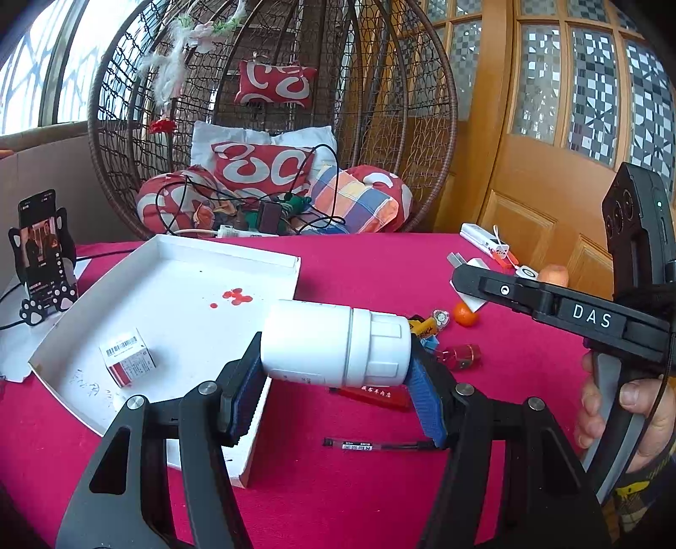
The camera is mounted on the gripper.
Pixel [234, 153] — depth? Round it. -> 76cm
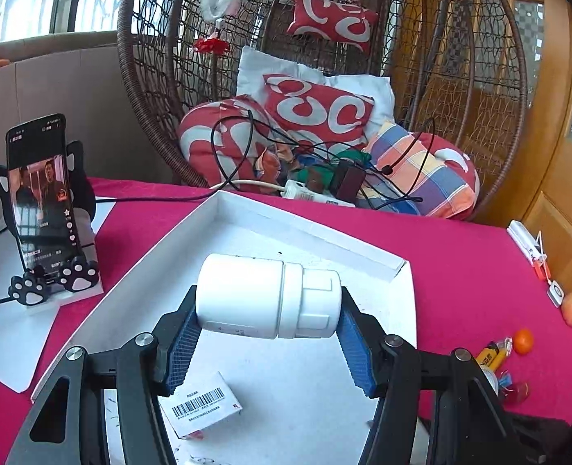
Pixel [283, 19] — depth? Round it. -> 66cm
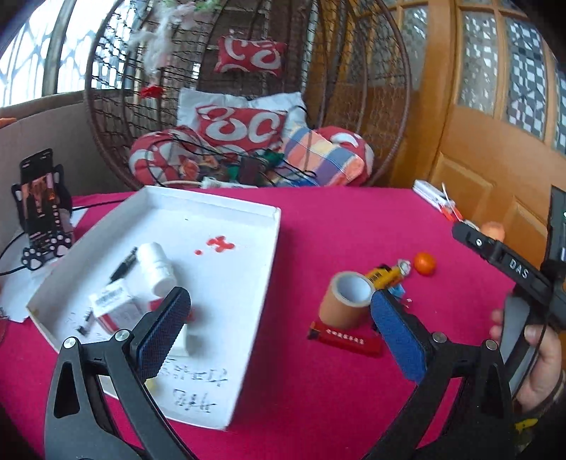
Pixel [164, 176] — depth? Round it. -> 42cm
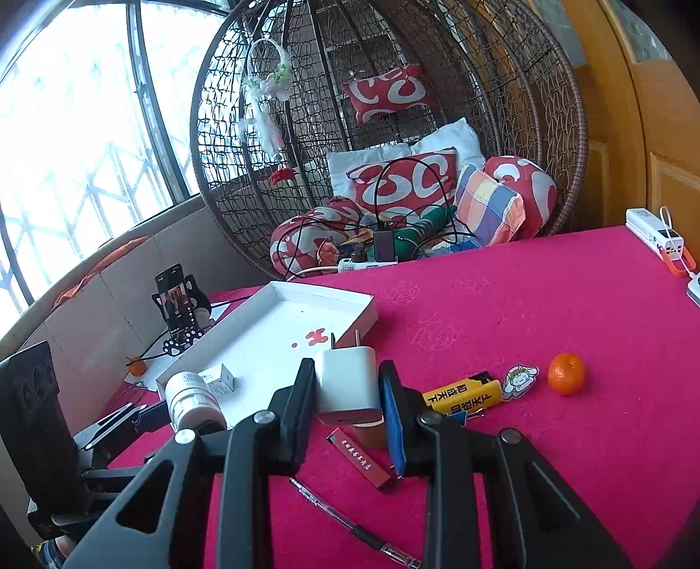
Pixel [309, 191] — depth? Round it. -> 91cm
